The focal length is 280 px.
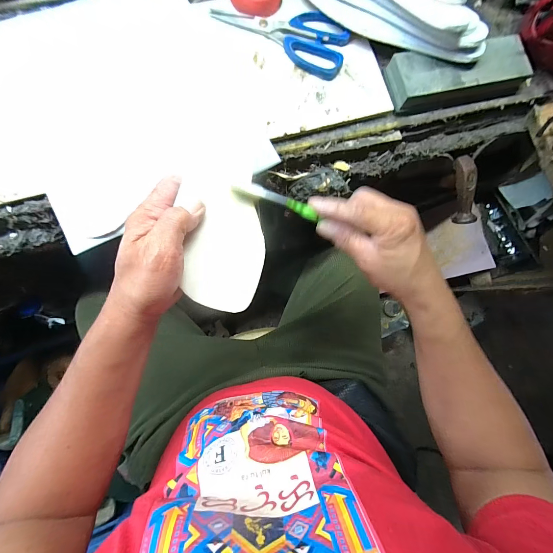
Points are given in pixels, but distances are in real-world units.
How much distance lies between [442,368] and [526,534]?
0.130 meters

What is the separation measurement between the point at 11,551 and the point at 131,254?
0.823 feet

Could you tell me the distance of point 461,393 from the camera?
0.969 feet

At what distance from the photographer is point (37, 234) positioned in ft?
1.137

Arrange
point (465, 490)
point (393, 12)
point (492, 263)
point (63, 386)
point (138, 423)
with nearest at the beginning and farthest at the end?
point (63, 386) → point (465, 490) → point (393, 12) → point (138, 423) → point (492, 263)

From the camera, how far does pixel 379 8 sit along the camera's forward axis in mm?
344

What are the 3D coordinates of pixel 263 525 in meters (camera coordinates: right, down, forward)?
(-0.010, 0.191, 0.218)

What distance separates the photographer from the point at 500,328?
119.6cm

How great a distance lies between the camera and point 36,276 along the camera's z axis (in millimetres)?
538

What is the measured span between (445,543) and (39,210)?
486mm

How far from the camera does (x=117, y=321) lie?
0.816 feet

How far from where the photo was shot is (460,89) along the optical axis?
36.6 centimetres

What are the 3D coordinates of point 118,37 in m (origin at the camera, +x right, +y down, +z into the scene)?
(-0.190, -0.289, 0.342)

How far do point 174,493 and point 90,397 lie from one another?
0.391ft

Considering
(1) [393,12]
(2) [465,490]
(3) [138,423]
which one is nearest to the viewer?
(2) [465,490]

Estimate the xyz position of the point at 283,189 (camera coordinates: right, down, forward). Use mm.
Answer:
(9, -122, 399)

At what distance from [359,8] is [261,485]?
0.547 meters

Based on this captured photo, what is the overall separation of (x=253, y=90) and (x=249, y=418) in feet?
1.289

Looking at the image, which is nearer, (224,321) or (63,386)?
(63,386)

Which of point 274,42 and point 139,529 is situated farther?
point 274,42

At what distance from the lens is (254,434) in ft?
0.962

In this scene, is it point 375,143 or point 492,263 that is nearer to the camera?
point 375,143

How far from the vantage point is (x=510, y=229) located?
632 millimetres
